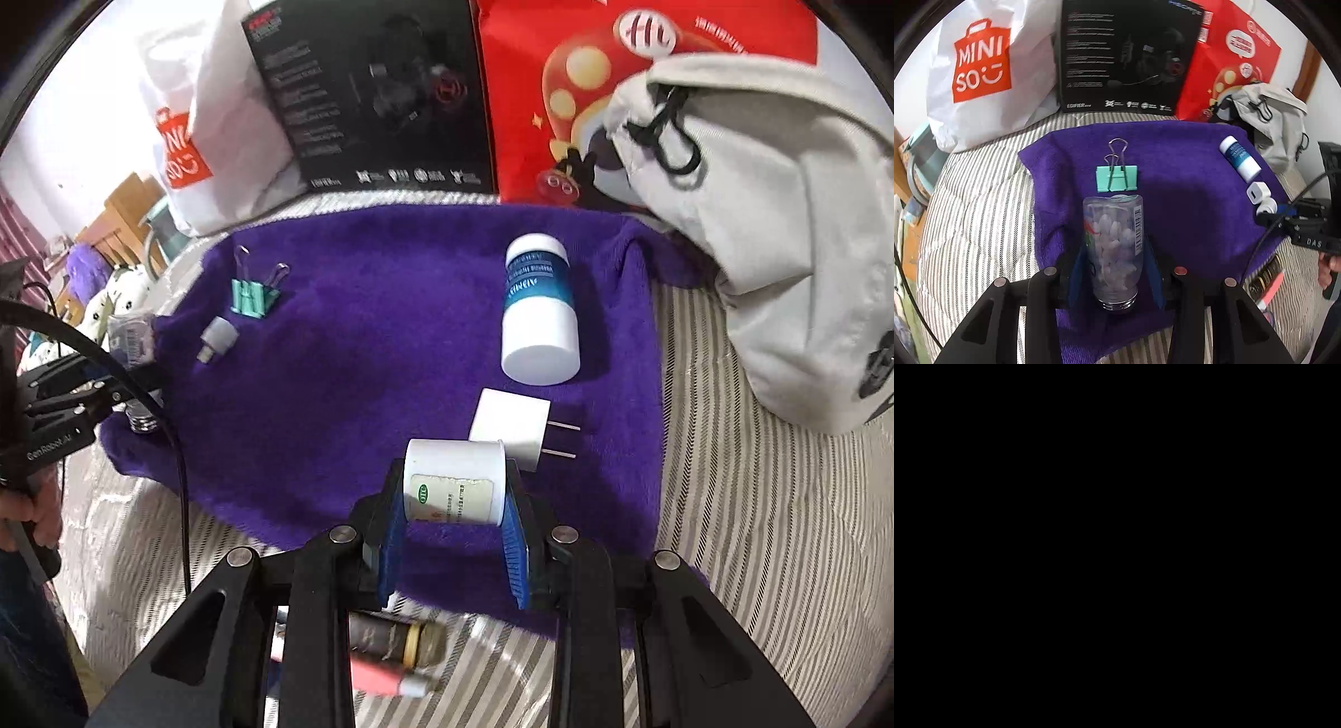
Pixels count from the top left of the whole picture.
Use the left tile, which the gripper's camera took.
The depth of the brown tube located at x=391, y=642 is 112 millimeters.
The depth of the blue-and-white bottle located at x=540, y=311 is 144 millimeters.
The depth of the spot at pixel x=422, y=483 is 97 millimeters.
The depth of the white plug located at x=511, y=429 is 131 millimeters.
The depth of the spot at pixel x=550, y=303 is 145 millimeters.
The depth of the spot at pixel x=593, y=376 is 162 millimeters.
